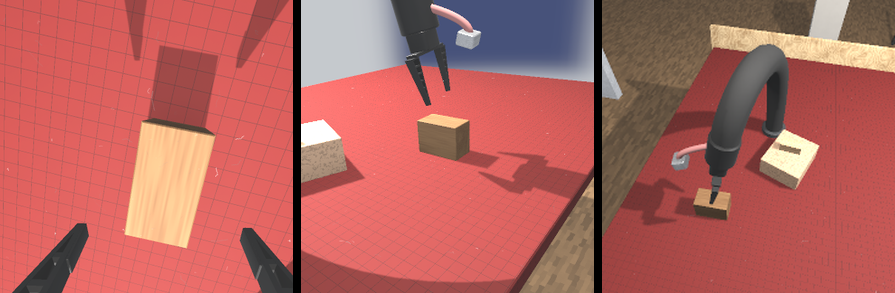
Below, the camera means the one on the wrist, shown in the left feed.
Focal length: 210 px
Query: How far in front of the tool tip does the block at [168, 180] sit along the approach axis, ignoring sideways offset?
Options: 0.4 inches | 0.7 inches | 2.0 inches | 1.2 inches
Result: 2.0 inches
